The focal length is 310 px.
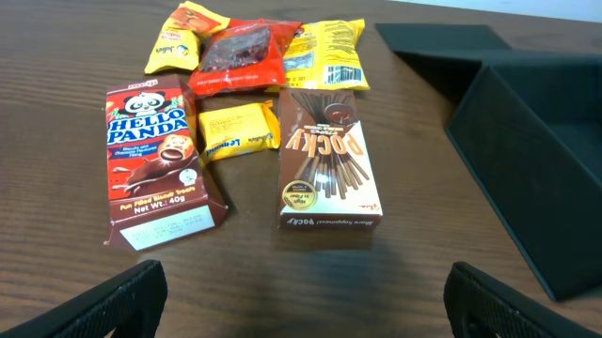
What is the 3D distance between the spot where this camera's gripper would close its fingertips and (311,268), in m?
0.129

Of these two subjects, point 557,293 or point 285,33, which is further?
point 285,33

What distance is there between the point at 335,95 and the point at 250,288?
19.3cm

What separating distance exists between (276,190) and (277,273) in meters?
0.071

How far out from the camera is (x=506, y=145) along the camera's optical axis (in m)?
0.250

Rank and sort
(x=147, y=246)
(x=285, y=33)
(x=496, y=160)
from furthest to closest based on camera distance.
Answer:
1. (x=285, y=33)
2. (x=496, y=160)
3. (x=147, y=246)

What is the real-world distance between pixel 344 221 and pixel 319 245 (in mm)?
27

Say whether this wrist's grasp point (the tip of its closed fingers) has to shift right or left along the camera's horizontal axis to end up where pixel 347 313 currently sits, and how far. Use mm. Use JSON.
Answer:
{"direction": "right", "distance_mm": 30}

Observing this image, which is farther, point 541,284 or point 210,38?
point 210,38

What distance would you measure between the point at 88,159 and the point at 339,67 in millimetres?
253

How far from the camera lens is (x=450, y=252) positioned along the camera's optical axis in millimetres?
236

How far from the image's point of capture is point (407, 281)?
0.218 m

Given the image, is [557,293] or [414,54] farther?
[414,54]

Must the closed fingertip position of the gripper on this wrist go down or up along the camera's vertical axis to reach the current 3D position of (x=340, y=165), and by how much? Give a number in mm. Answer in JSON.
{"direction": "up", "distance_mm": 37}

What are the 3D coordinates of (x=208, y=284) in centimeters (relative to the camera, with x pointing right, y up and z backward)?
(-6.4, -7.8, -20.5)

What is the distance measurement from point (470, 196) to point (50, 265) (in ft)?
1.081

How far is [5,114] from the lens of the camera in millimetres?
285

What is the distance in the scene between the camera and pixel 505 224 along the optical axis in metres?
0.255

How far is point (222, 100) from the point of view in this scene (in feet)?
1.056

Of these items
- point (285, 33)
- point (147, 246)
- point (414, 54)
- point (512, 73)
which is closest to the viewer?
point (147, 246)

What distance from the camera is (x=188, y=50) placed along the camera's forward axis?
0.335 metres

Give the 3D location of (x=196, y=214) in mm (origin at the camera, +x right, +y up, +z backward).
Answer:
(-72, -30, -205)

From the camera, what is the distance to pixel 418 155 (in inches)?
11.78

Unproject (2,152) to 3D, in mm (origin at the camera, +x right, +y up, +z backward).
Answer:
(-256, 14, -257)

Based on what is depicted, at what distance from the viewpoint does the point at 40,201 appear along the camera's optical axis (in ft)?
0.760

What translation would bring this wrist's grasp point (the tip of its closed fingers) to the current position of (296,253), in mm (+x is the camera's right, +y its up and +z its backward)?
(-4, -28, -129)
